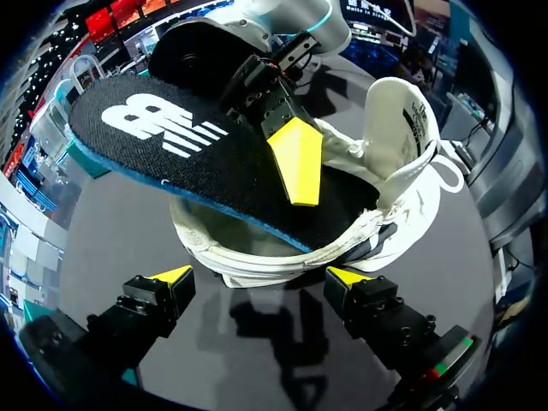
Along the camera's viewing axis, the point at <283, 144> is 8.3 cm out.
distance from the point at <300, 156> to the point at <374, 286> is roughly 7.1 cm
From the point at <283, 144> to the point at <190, 317> it is 20.4 cm.
